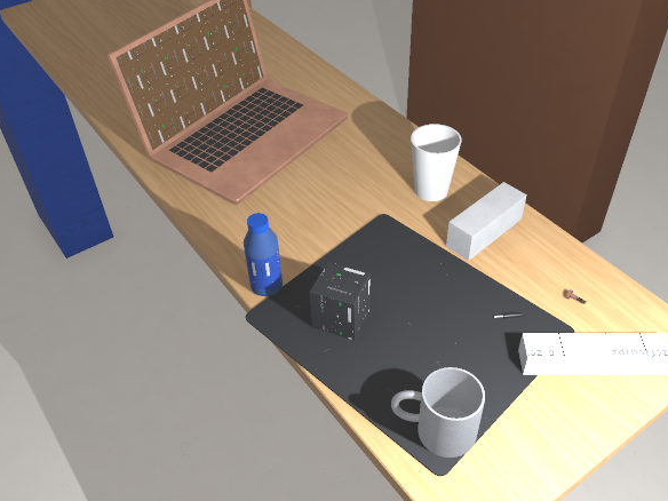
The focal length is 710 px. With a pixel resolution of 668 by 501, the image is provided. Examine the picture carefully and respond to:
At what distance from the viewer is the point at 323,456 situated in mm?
1809

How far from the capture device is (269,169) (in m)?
1.285

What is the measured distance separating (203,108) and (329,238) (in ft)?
1.372

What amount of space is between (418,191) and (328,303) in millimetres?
341

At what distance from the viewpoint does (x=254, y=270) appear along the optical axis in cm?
104.5

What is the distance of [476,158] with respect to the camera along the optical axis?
2478mm

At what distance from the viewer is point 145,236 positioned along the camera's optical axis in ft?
7.896

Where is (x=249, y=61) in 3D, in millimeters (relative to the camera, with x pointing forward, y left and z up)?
(1449, 171, 386)

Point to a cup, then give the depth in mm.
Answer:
[434, 165], 1161 mm

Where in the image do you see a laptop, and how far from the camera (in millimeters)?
(216, 101), 1409 millimeters

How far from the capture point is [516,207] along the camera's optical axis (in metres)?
1.150

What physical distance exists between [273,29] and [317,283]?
899mm

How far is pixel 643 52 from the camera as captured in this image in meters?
1.832

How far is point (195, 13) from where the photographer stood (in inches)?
51.69

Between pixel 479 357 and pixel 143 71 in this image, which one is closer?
pixel 479 357

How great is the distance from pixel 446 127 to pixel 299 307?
401mm

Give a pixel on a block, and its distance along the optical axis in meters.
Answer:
[485, 221], 1.111 meters

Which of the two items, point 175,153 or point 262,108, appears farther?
point 262,108

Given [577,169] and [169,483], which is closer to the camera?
[169,483]

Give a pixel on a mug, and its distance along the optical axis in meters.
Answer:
[448, 402], 0.924 meters

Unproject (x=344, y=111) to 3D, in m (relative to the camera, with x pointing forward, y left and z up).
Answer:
(1.430, -0.022, 0.280)
